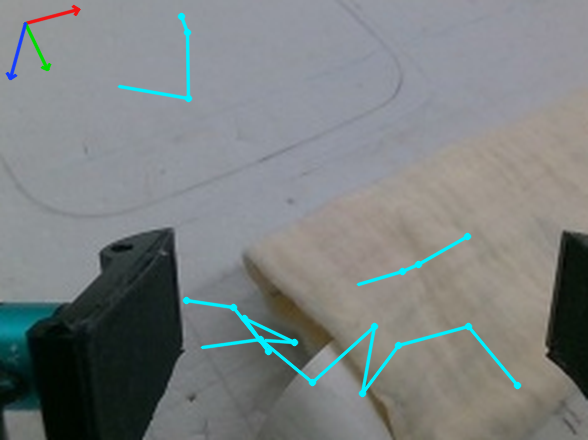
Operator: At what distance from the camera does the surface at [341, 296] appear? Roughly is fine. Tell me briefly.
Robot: That's 12 centimeters.
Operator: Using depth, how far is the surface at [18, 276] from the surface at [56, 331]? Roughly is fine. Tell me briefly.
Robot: Best guess: 9 centimeters.
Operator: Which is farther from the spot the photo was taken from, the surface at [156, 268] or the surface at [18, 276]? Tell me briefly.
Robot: The surface at [18, 276] is farther.
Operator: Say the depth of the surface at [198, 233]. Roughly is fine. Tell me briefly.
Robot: Around 16 centimeters.
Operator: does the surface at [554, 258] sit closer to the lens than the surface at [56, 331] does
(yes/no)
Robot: No
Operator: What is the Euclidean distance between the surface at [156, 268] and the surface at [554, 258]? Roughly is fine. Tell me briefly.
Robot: 11 centimeters
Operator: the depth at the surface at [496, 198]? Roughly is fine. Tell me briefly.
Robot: I'd say 15 centimeters.
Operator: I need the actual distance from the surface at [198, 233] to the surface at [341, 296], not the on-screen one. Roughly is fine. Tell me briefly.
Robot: I'd say 5 centimeters.
